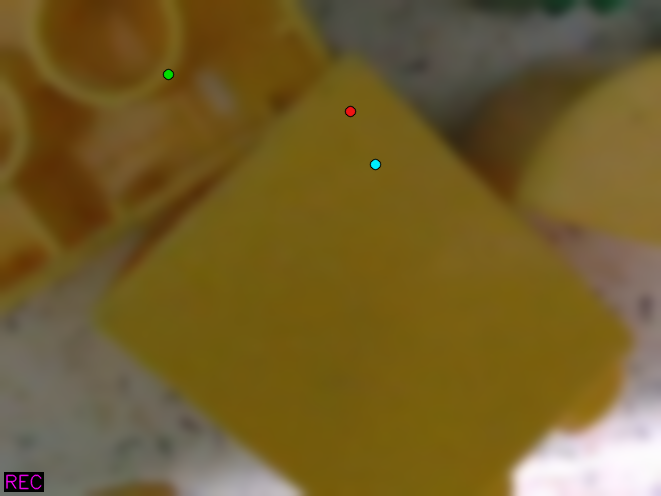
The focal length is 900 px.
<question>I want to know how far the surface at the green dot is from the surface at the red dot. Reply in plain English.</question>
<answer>It comes to 1.9 cm.</answer>
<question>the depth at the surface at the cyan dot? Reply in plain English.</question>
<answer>It's roughly 7.6 cm from the lens.</answer>
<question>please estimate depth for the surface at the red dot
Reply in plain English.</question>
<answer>The camera is 7.5 cm from the surface at the red dot.</answer>
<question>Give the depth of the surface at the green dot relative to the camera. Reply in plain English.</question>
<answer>I'd estimate 8.4 cm.</answer>
